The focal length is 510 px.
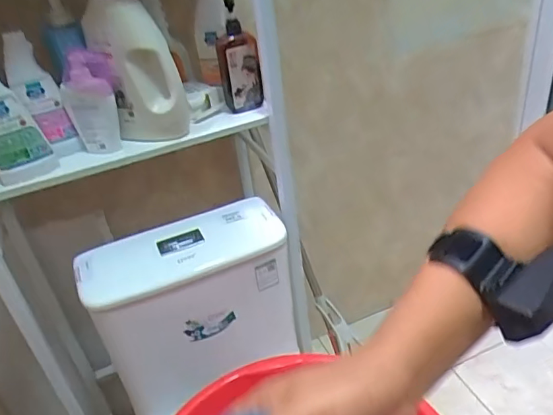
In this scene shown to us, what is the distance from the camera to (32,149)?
0.80 m

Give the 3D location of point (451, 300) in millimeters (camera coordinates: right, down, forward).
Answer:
(114, 61, 333)

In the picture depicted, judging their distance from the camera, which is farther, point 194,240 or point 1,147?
point 194,240

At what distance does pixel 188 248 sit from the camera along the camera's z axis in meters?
0.93

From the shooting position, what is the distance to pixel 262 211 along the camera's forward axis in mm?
1012

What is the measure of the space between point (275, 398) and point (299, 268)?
1.23m

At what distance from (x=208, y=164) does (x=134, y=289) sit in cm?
44.0

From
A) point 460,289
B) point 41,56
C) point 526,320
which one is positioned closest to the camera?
point 526,320

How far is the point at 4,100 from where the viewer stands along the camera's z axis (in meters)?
0.76

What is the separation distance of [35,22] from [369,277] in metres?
1.22

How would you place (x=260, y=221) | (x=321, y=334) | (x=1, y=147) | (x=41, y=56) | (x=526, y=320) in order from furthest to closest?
1. (x=321, y=334)
2. (x=260, y=221)
3. (x=41, y=56)
4. (x=1, y=147)
5. (x=526, y=320)

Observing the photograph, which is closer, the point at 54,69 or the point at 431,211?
the point at 54,69

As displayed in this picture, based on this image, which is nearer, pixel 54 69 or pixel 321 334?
pixel 54 69

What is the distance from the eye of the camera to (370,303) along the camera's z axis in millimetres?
1740

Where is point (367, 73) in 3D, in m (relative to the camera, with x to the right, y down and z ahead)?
(0.225, -0.332, 1.263)

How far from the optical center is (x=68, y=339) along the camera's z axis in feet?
4.20

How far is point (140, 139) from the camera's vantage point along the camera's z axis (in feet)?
2.98

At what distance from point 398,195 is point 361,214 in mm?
147

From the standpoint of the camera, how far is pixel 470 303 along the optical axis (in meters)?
0.34

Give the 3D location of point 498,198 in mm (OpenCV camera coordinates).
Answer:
(164, -7, 375)

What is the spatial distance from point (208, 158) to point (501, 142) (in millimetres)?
1027

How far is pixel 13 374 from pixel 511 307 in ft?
4.43

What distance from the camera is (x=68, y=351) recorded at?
127.2cm
